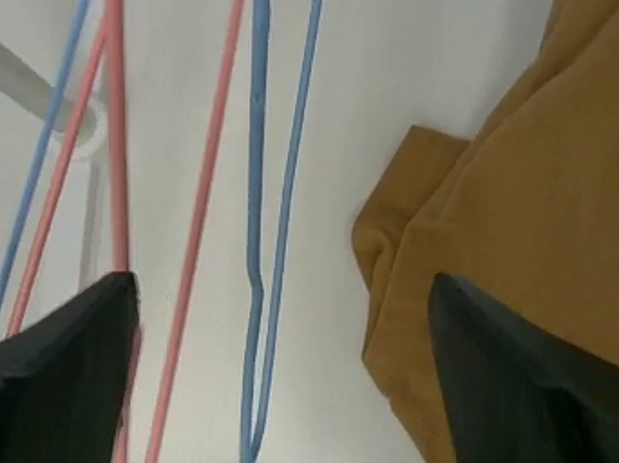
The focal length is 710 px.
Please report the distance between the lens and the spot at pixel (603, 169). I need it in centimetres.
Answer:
39.3 centimetres
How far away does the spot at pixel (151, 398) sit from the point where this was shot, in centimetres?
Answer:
53.3 centimetres
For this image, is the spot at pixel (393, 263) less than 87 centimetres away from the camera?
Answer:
Yes
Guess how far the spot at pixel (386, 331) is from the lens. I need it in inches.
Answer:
20.3 inches
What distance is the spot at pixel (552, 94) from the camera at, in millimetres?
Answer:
390 millimetres
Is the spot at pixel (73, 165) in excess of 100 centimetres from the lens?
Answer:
No
